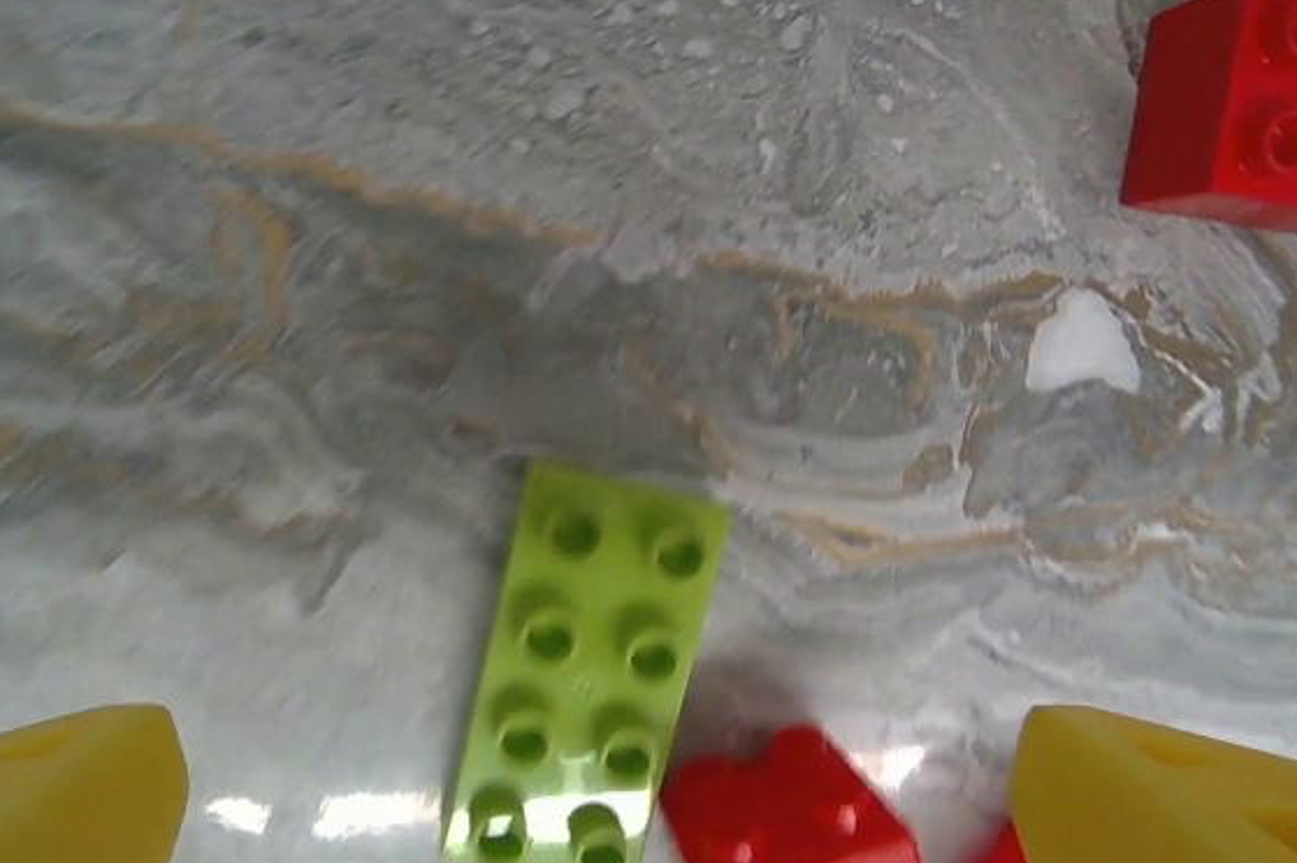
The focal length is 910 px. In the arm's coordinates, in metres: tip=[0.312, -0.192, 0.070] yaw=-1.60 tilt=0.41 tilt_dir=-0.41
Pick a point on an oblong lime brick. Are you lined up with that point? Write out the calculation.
Oblong lime brick: at (588, 671)
Where the gripper would land: (549, 633)
Gap right in the image ~ 0.006 m
Gap up in the image ~ -0.007 m
Image right, in the arm's axes = (cos(yaw), sin(yaw)) = (cos(-1.60), sin(-1.60)) = (-0.029, -1.000)
Image up, in the arm's axes = (-sin(yaw), cos(yaw)) = (1.000, -0.029)
Move = gap right * image right + gap up * image up = 0.006 * (-0.029, -1.000) + (-0.007) * (1.000, -0.029) = (-0.007, -0.006) m
Goal = tip + move = (0.312, -0.192) + (-0.007, -0.006) = (0.305, -0.198) m
Length of the move = sqrt((-0.007)**2 + (-0.006)**2) = 0.009 m
Lined up (within 0.02 m)? 0.009 < 0.02, so yes
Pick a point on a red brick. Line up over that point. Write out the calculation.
Red brick: at (792, 854)
Where the gripper would land: (549, 633)
Gap right in the image ~ 0.033 m
Gap up in the image ~ -0.029 m
Image right, in the arm's axes = (cos(yaw), sin(yaw)) = (cos(-1.60), sin(-1.60)) = (-0.029, -1.000)
Image up, in the arm's axes = (-sin(yaw), cos(yaw)) = (1.000, -0.029)
Move = gap right * image right + gap up * image up = 0.033 * (-0.029, -1.000) + (-0.029) * (1.000, -0.029) = (-0.030, -0.032) m
Goal = tip + move = (0.312, -0.192) + (-0.030, -0.032) = (0.282, -0.224) m
Length of the move = sqrt((-0.030)**2 + (-0.032)**2) = 0.044 m
Already lined up (within 0.02 m)? 0.044 >= 0.02, so no
